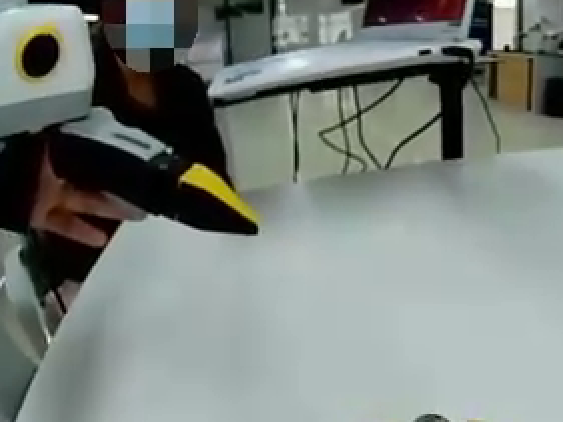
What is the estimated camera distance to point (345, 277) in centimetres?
30.4

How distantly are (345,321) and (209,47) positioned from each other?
18.911 ft

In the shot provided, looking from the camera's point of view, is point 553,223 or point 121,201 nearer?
point 121,201

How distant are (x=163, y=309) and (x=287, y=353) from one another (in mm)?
118

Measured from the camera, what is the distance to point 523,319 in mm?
215

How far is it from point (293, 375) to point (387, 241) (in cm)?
16.4

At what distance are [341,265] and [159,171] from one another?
6.52 inches

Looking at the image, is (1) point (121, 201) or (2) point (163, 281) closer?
(1) point (121, 201)

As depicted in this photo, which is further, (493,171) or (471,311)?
(493,171)

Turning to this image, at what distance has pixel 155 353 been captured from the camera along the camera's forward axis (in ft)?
0.853

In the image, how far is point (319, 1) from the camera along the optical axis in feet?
17.011

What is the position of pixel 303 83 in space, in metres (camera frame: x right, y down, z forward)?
(0.015, -0.113, 0.368)

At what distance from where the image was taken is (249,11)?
17.556ft

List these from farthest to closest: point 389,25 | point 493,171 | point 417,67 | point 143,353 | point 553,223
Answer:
point 389,25 > point 493,171 > point 417,67 > point 553,223 > point 143,353

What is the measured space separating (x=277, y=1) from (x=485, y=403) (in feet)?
19.307

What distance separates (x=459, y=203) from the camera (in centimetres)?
39.3

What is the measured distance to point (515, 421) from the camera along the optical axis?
0.497ft

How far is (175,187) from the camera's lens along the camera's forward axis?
21.5 cm

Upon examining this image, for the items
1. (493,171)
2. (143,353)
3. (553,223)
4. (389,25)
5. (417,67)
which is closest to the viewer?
(143,353)

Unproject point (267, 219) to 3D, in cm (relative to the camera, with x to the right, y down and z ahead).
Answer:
(-1.5, 0.8, 43.9)

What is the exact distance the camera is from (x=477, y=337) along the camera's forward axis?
0.213m

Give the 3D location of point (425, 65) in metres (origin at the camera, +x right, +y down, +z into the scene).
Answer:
(0.132, -0.145, 0.380)

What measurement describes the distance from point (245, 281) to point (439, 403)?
0.602 ft
